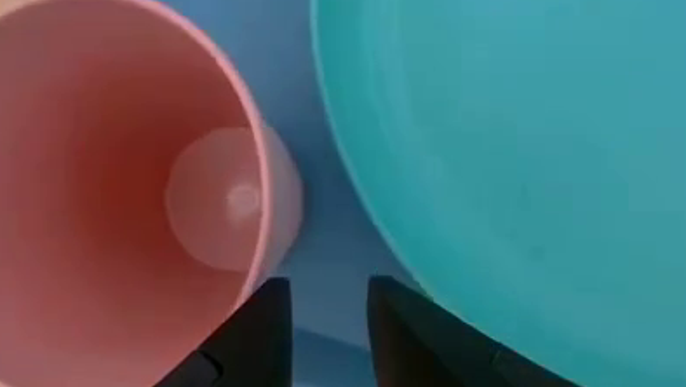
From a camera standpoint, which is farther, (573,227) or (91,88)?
(573,227)

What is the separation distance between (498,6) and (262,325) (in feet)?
0.49

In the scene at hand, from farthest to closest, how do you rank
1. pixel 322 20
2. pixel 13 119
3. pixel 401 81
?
pixel 401 81
pixel 322 20
pixel 13 119

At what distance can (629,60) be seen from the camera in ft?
0.62

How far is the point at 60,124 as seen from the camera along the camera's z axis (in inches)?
5.62

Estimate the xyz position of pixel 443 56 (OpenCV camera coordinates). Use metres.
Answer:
(0.032, -0.045, 0.192)

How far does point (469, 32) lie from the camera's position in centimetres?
19.1

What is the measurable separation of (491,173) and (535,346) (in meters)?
0.06

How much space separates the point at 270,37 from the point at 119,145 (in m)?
0.07

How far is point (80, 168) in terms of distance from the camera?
157mm

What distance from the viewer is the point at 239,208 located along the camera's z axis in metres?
0.20

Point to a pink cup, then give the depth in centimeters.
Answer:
(84, 190), 16.1 centimeters

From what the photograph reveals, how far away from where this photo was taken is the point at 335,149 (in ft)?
0.67

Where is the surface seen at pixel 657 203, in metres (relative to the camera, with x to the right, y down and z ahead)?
(0.097, 0.003, 0.189)

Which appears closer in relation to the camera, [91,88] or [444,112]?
[91,88]

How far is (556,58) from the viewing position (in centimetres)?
19.0

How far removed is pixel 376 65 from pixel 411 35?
0.01 metres

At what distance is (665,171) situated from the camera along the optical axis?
189 millimetres
